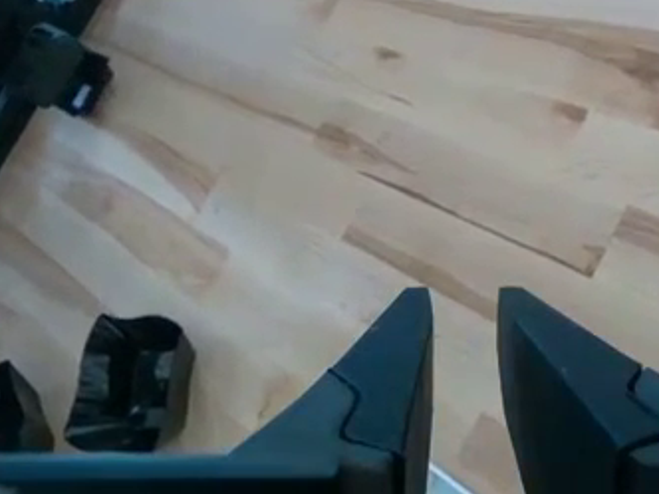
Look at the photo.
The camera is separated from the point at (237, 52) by 53.3 centimetres.
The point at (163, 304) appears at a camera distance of 49.3 centimetres.
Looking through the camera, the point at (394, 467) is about 5.9 centimetres away.
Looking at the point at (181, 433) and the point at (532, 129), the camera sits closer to the point at (532, 129).
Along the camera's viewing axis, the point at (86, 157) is 60.3 centimetres out.
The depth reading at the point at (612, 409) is 6.5 centimetres.
